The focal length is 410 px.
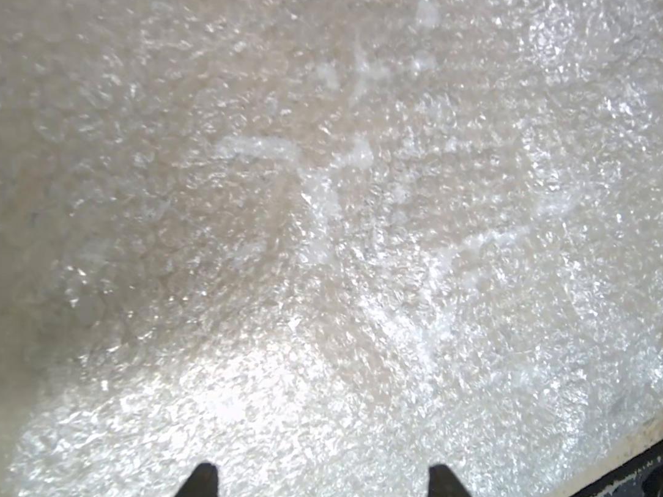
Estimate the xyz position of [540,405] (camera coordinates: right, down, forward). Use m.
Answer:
(0.130, 0.092, 0.258)

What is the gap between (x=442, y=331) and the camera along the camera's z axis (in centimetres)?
21.8

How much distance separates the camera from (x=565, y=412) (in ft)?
0.885

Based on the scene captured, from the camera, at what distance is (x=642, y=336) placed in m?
0.306

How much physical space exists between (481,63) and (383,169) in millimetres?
81

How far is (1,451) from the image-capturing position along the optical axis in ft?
0.444

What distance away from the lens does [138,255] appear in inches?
5.95

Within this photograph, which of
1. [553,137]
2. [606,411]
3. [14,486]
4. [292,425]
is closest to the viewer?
[14,486]

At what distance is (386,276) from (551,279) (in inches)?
4.75

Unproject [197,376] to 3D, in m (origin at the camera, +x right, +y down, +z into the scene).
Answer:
(-0.054, 0.048, 0.163)

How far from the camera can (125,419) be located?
152 mm

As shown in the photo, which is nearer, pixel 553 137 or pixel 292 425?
pixel 292 425

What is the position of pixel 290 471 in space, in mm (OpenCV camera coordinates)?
(-19, 95, 184)

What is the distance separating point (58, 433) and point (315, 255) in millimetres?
115

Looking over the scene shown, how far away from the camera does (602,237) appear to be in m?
0.275

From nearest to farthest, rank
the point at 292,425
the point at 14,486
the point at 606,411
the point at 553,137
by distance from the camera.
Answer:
the point at 14,486, the point at 292,425, the point at 553,137, the point at 606,411

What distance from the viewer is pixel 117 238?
14.8 centimetres

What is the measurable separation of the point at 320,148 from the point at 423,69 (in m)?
0.068

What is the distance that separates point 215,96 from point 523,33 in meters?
0.176

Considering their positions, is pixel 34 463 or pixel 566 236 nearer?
pixel 34 463

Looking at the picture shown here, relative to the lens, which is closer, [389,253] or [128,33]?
[128,33]

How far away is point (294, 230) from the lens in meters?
0.178

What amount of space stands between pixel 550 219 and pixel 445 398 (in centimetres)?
12.0
